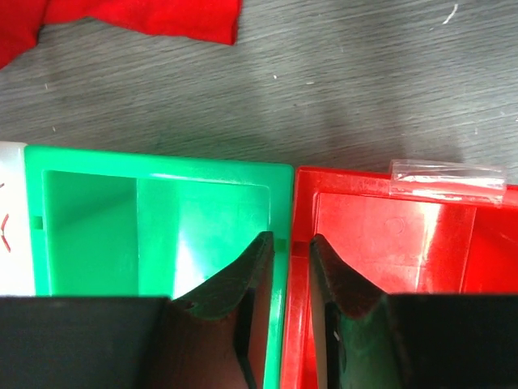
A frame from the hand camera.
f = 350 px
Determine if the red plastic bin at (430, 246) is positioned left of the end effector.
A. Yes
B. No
B
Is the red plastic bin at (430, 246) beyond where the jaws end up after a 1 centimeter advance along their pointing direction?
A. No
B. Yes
B
